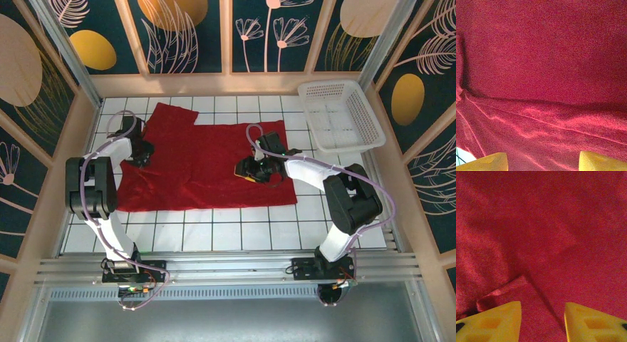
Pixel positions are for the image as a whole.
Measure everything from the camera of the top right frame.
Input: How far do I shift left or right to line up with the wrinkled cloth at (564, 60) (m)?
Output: Right 0.018 m.
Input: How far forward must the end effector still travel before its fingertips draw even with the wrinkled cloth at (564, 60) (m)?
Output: About 0.065 m.
